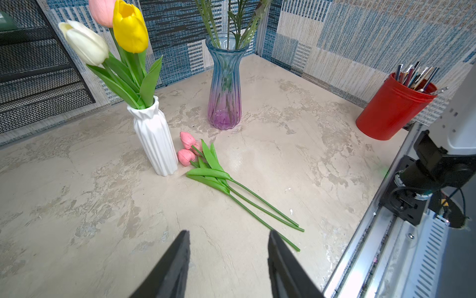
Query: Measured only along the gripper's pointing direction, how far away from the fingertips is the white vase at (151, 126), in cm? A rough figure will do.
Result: 21 cm in the pointing direction.
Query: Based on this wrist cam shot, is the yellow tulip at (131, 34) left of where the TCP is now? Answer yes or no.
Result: Yes
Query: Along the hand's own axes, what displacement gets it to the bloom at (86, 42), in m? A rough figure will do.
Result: In the gripper's own frame, the offset from the fingertips to the bloom at (86, 42) is 0.15 m to the left, 0.10 m up and 0.14 m forward.
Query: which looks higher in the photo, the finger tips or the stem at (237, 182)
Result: The stem at (237, 182) is higher in the photo.
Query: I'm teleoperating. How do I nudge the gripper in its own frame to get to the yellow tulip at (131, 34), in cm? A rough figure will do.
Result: Move the gripper 10 cm to the left, 10 cm up and 13 cm forward.
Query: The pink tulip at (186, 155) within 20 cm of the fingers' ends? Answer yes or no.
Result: No
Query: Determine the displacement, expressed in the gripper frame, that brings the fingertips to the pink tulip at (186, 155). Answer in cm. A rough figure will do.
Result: Using the gripper's own axes, the move from the fingertips to the pink tulip at (186, 155) is 11 cm to the left, 12 cm down and 29 cm forward.
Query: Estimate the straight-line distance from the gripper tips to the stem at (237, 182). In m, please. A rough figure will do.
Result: 0.29 m, roughly.
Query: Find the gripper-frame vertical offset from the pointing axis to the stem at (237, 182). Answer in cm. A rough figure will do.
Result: In the tool frame, the vertical correction needed to align with the stem at (237, 182) is 16 cm down.
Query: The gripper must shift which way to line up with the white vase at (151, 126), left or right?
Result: I'm going with left.
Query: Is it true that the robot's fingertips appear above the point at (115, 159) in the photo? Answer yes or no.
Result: No.
